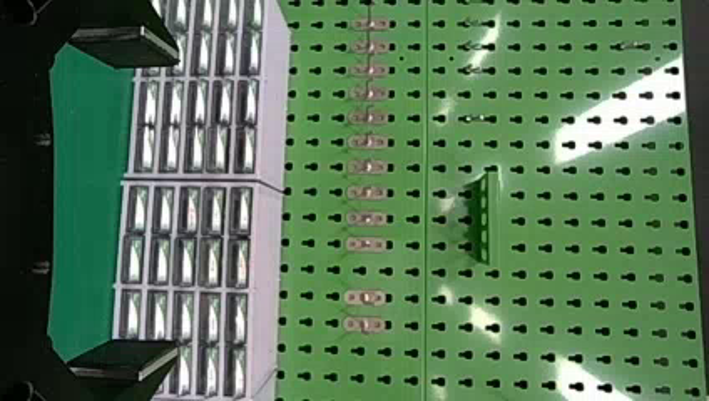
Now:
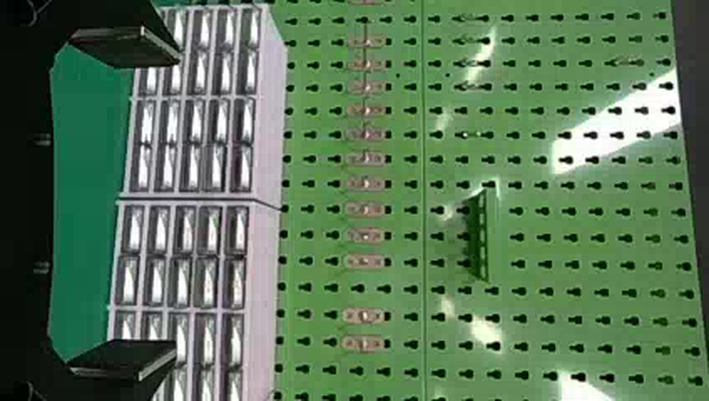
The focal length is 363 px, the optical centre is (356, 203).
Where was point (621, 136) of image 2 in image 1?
[624, 121]
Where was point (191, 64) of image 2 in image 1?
[194, 45]
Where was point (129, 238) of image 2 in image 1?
[134, 217]
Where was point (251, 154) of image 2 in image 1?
[255, 135]
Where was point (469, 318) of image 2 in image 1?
[469, 300]
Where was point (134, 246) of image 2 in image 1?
[139, 226]
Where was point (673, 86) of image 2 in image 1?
[678, 71]
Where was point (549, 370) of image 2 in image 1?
[547, 351]
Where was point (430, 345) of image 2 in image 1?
[430, 326]
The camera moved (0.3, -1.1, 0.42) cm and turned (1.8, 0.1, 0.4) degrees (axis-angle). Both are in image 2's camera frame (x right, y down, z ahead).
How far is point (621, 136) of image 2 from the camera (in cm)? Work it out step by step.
Same point in image 1: (624, 121)
Lens distortion: small
Corrected for the turn = (624, 121) rotated by (-1.8, -0.1, -0.4) degrees = (621, 131)
Parallax in y = 131 - 136 = -5 px, too small to triangulate
Depth by eye ≈ 70.0 cm
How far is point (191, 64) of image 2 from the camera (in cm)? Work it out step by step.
Same point in image 1: (194, 45)
Lens distortion: small
Corrected for the turn = (194, 45) rotated by (-1.8, -0.1, -0.4) degrees = (194, 59)
Parallax in y = 59 - 64 = -5 px, too small to triangulate
Depth by eye ≈ 59.1 cm
